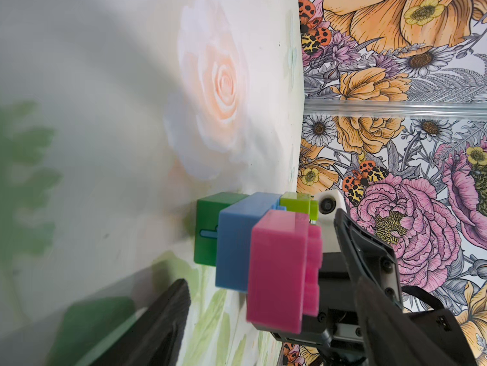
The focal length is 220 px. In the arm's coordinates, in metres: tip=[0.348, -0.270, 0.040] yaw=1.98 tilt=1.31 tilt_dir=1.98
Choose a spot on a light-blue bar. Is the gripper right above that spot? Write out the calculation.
Light-blue bar: at (236, 246)
Going straight down, the gripper lands at: (200, 272)
Offset right in the picture ≈ -0.002 m
Offset up in the picture ≈ 0.024 m
Picture right, in the arm's axes = (cos(yaw), sin(yaw)) = (cos(1.98), sin(1.98)) = (-0.398, 0.917)
Picture up, in the arm's axes = (-sin(yaw), cos(yaw)) = (-0.917, -0.398)
Move = offset right · picture right + offset up · picture up = -0.002 · (-0.398, 0.917) + 0.024 · (-0.917, -0.398) = (-0.021, -0.011) m
New position = tip + move = (0.348, -0.270) + (-0.021, -0.011) = (0.327, -0.281) m
Distance to move = √((-0.021)² + (-0.011)²) = 0.024 m
Lined up (within 0.02 m)? 0.024 ≥ 0.02, so no
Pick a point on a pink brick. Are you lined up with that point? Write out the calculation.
Pink brick: at (279, 269)
Going straight down, the gripper lands at: (200, 272)
Offset right in the picture ≈ -0.010 m, ignoring height (the point only appears right of the landing spot because of the viewpoint)
Offset up in the picture ≈ 0.026 m
Picture right, in the arm's axes = (cos(yaw), sin(yaw)) = (cos(1.98), sin(1.98)) = (-0.398, 0.917)
Picture up, in the arm's axes = (-sin(yaw), cos(yaw)) = (-0.917, -0.398)
Move = offset right · picture right + offset up · picture up = -0.010 · (-0.398, 0.917) + 0.026 · (-0.917, -0.398) = (-0.020, -0.020) m
New position = tip + move = (0.348, -0.270) + (-0.020, -0.020) = (0.328, -0.290) m
Distance to move = √((-0.020)² + (-0.020)²) = 0.028 m
Lined up (within 0.02 m)? 0.028 ≥ 0.02, so no
